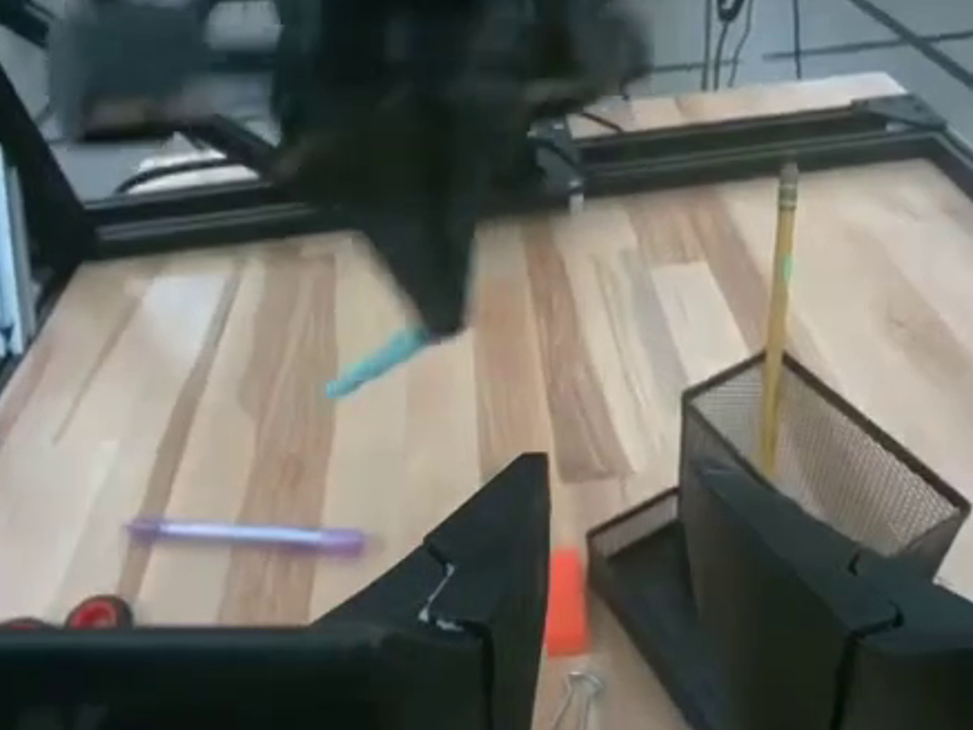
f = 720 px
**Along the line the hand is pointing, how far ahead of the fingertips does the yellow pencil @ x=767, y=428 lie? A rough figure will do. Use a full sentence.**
Along the tool axis, the yellow pencil @ x=767, y=428 sits beyond the tool tip by 0.18m.

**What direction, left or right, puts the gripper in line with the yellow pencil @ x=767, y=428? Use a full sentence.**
Relative to my fingers, the yellow pencil @ x=767, y=428 is on my right.

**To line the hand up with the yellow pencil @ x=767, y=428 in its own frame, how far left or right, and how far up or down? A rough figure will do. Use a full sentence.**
To line the gripper up with the yellow pencil @ x=767, y=428 in its own frame, it should move 0.08m right and 0.08m down.

